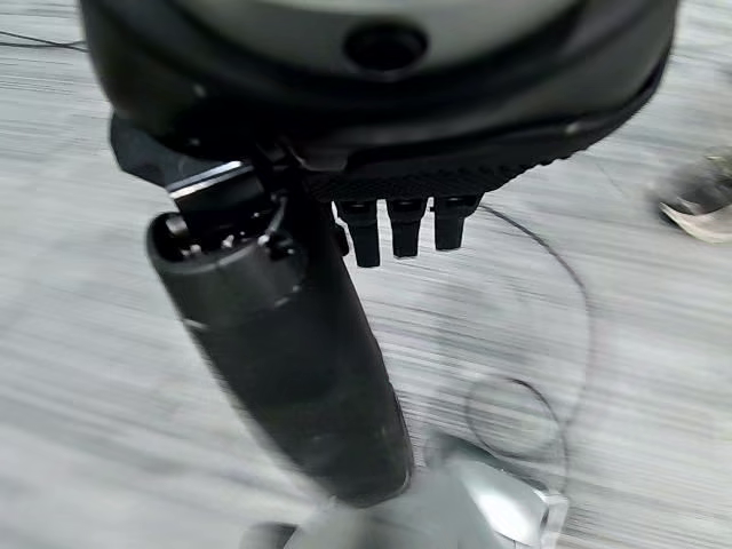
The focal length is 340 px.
Depth reading at the surface at <388, 176>? Reply in plain English.
Answer:
Roughly 6.2 centimeters from the viewpoint.
When you look at this picture and think about how far things are from the camera, which would you say is nearer, the surface at <323, 399> or the surface at <637, 422>? Reply in plain English.
Answer:
The surface at <323, 399>, I think.
Please report the distance between the lens and the surface at <339, 475>. Reply in plain English.
Answer:
It's about 9.1 centimeters away.
If I drew a straight line from the surface at <175, 267> to the surface at <388, 176>, how long would it be? Reply in plain English.
Answer:
Straight line: 4.0 centimeters.
Who is nearer to the camera, the surface at <175, 267> or the surface at <482, 366>? Reply in plain English.
Answer:
The nearer one is the surface at <175, 267>.
Could you estimate how far the surface at <685, 200> is from the camera? Reply in plain English.
Answer:
The depth is 64.6 centimeters.
